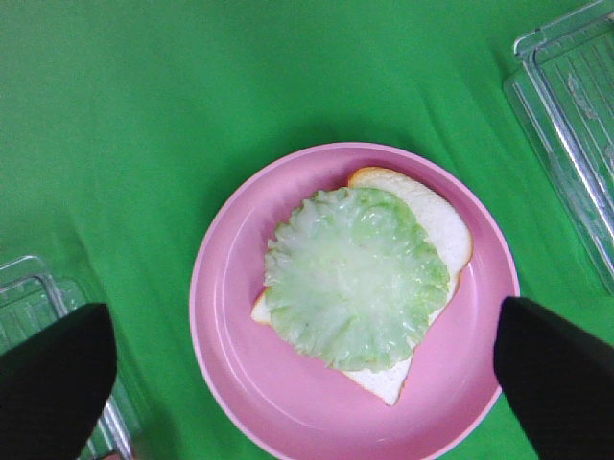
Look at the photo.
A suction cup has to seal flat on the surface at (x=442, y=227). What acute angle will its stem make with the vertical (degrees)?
2 degrees
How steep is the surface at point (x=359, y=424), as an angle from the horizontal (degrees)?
22 degrees
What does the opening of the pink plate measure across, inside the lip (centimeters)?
20 centimeters
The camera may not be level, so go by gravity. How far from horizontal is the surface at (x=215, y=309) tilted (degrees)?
46 degrees
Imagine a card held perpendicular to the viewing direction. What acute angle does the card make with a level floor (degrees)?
5 degrees
